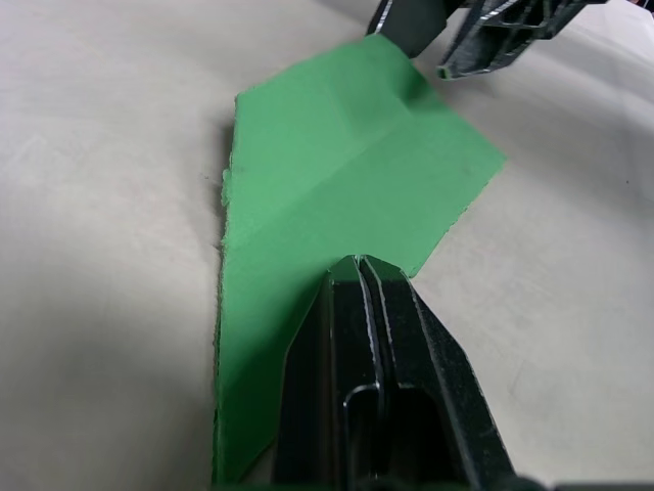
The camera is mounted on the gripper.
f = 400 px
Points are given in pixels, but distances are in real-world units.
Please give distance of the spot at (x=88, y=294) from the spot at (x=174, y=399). about 3 cm
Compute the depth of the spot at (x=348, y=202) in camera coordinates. about 11 cm
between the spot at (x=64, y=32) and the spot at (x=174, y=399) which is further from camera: the spot at (x=64, y=32)
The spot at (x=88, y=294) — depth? about 9 cm
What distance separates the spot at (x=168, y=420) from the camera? about 7 cm
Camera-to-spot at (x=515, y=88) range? about 20 cm
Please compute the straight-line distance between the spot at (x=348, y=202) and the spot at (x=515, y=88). about 14 cm
